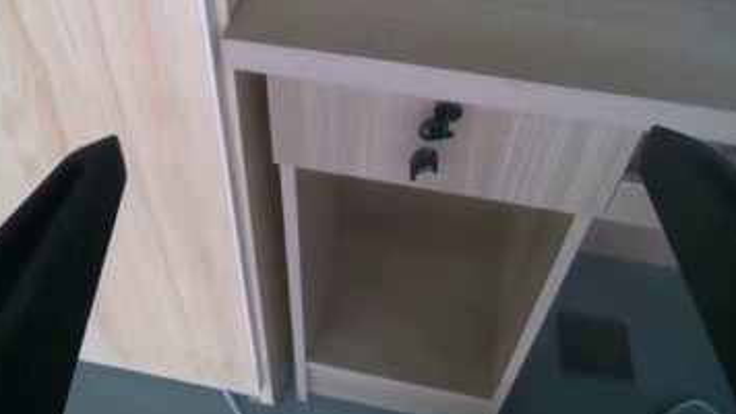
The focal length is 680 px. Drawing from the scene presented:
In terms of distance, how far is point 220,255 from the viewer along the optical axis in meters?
0.727

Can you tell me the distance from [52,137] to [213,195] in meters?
0.162

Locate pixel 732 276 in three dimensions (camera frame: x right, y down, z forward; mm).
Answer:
(54, 10, 105)

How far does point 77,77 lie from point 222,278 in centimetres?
29.3

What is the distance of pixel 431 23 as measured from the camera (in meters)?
0.525

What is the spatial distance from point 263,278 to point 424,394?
35.2cm

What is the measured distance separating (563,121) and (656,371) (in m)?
0.769

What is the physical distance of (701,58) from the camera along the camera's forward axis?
0.519 metres

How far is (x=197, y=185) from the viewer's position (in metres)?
0.638

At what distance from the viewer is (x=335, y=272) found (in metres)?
1.067

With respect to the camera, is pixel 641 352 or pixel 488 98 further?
pixel 641 352

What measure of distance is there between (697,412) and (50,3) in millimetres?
1085

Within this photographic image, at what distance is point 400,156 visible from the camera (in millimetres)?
579

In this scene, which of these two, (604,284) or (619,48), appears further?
(604,284)

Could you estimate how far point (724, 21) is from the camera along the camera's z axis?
1.803ft

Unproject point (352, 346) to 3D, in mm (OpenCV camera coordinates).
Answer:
(-27, 206, 1004)

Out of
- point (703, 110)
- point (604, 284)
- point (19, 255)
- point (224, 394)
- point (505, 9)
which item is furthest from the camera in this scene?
point (604, 284)

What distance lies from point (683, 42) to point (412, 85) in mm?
211

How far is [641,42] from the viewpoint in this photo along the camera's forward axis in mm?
527

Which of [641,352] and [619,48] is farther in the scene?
[641,352]

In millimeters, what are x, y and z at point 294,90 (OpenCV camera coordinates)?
(-61, -94, 542)

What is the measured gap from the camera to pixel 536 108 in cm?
50.2

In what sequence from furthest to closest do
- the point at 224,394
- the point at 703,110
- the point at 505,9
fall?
the point at 224,394
the point at 505,9
the point at 703,110
